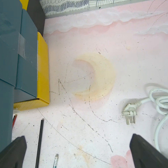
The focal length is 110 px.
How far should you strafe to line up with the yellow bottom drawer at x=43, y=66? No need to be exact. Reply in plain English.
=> Looks like 10 cm to the left.
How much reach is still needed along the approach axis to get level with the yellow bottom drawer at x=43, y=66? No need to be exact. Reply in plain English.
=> About 25 cm, forward only.
